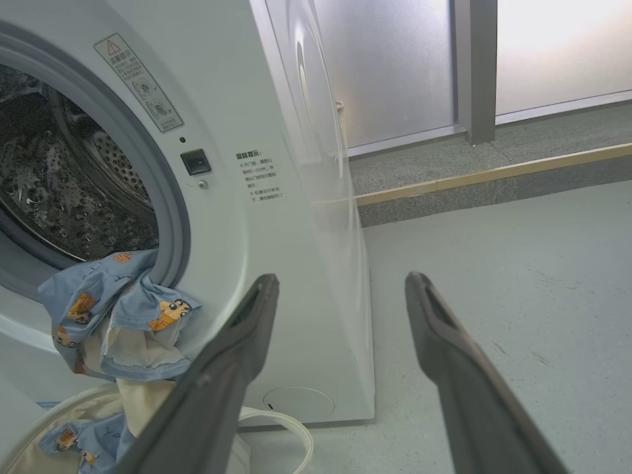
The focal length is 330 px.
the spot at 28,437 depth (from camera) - 430 millimetres
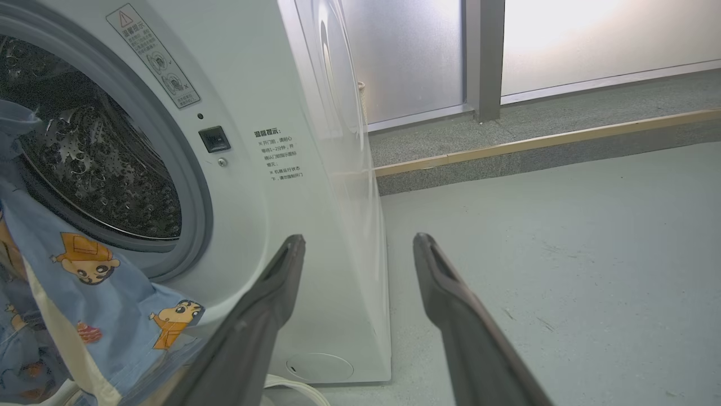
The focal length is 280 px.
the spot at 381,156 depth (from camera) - 1022 millimetres
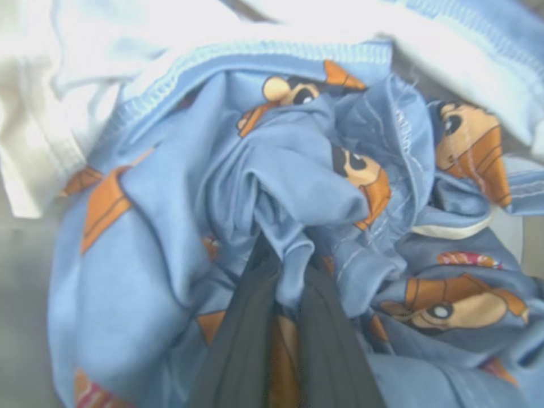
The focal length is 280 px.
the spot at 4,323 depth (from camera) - 147 millimetres
